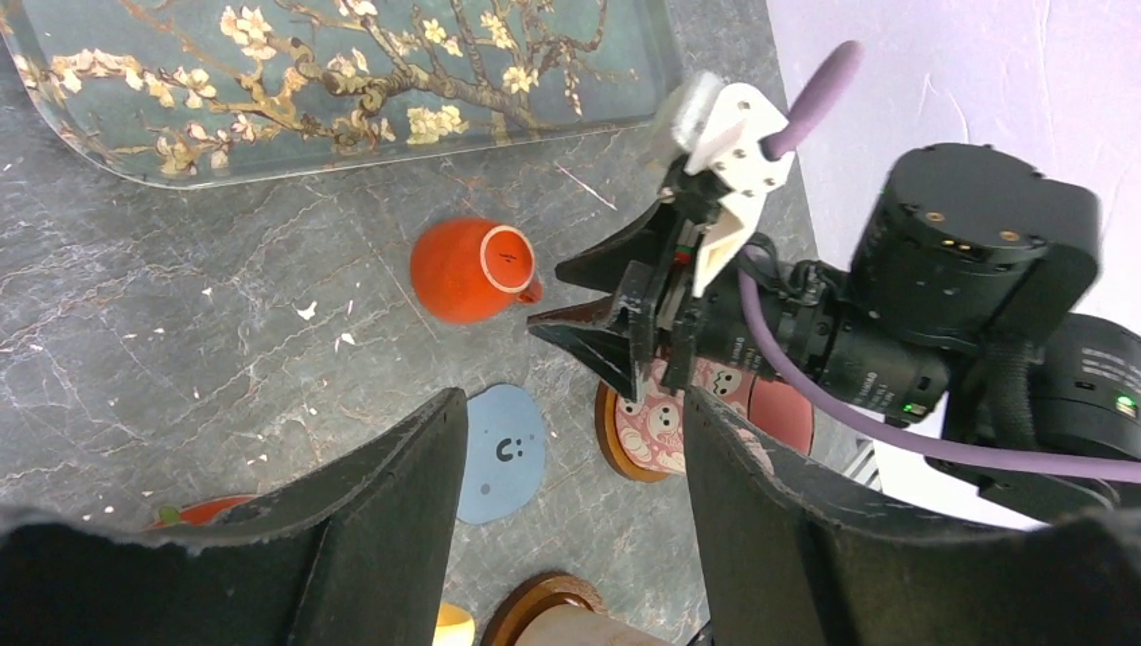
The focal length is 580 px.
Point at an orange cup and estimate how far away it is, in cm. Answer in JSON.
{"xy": [472, 255], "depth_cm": 31.7}
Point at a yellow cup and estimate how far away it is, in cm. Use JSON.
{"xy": [454, 619], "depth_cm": 25.0}
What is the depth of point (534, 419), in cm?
39.8
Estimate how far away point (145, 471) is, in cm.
25.2
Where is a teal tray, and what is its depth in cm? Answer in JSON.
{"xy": [203, 93], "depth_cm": 27.4}
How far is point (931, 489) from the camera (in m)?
0.746
